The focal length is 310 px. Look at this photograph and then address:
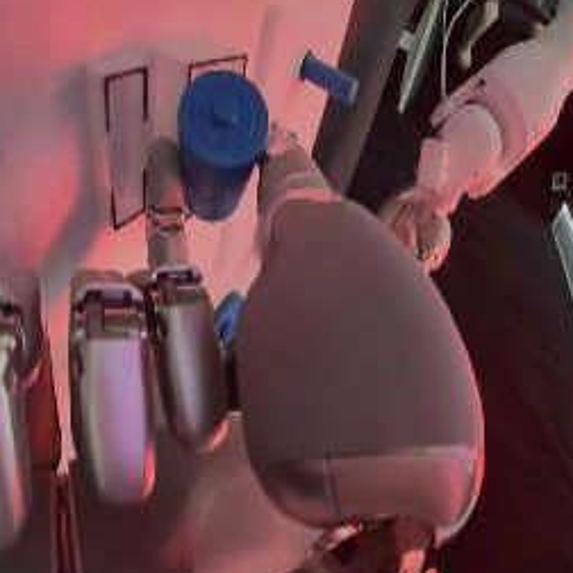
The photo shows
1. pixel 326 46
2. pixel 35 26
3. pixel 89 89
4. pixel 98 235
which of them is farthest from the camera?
pixel 326 46

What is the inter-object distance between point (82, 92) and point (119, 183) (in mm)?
40

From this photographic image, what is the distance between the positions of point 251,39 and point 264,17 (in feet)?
0.049

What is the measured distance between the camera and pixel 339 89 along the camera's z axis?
0.675ft

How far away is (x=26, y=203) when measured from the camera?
0.262ft

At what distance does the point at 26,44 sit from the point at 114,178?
0.200 ft

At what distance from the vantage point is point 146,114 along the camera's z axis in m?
0.111

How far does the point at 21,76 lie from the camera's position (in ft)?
0.191

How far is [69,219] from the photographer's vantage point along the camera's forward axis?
0.332ft

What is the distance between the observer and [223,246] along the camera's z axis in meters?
0.248

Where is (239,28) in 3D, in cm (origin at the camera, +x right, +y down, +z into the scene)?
(-2.0, -10.6, 13.5)

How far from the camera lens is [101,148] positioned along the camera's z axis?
99 millimetres

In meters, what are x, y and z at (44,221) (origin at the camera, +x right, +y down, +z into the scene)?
(-0.090, -0.018, 0.090)

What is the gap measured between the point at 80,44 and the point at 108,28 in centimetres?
1.1

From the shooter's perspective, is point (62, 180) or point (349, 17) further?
point (349, 17)

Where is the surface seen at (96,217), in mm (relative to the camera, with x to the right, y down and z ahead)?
(-81, -23, 114)

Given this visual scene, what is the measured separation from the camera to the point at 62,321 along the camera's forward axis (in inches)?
4.78

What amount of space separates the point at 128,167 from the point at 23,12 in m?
0.070

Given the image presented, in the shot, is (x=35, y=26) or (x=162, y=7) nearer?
(x=35, y=26)

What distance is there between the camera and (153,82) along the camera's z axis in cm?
10.6

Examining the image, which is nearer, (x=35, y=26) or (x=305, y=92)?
(x=35, y=26)

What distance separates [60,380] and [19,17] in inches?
5.62

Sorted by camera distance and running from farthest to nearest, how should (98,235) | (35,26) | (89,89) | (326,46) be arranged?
(326,46), (98,235), (89,89), (35,26)
